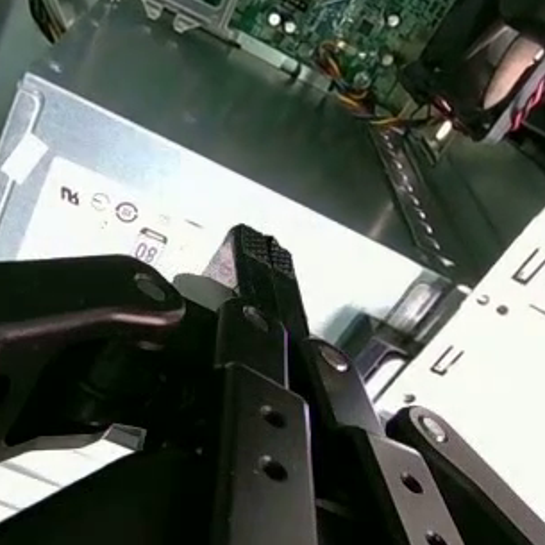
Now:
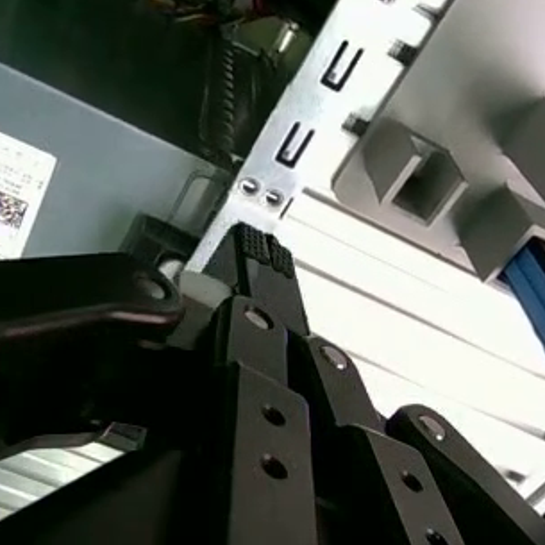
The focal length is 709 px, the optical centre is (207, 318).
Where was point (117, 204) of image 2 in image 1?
[341, 305]
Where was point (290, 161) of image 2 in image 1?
[524, 280]
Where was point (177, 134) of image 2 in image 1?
[400, 243]
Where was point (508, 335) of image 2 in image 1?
out of view
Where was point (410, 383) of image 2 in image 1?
[513, 433]
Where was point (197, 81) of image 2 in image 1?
[382, 176]
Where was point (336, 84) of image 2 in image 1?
out of view
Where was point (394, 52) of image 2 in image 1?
hidden
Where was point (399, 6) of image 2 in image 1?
out of view
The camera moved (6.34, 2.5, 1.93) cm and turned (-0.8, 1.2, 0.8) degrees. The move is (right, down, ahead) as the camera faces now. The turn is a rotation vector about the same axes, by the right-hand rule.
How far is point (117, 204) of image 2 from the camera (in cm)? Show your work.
In image 1: (341, 305)
Lens distortion: small
Without the rotation = (341, 305) rotated by (0.8, -1.2, -0.8) degrees = (325, 293)
Shift in x = 325 - 117 = 208 px
Pixels from centre = 325 - 207 = 118 px
Depth = (focal length * move right - pixels from centre * move ahead) / shift = (709 * 6.34 - 118 * 1.93) / 208 = (4495.06 - 227.74) / 208 = 4267.32 / 208 = 20.5 cm
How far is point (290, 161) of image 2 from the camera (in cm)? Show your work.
In image 1: (524, 280)
Lens distortion: small
Without the rotation = (524, 280) rotated by (0.8, -1.2, -0.8) degrees = (506, 266)
Shift in x = 506 - 290 = 216 px
Pixels from centre = 506 - 207 = 299 px
Depth = (focal length * move right - pixels from centre * move ahead) / shift = (709 * 6.34 - 299 * 1.93) / 216 = (4495.06 - 577.07) / 216 = 3917.99 / 216 = 18.1 cm
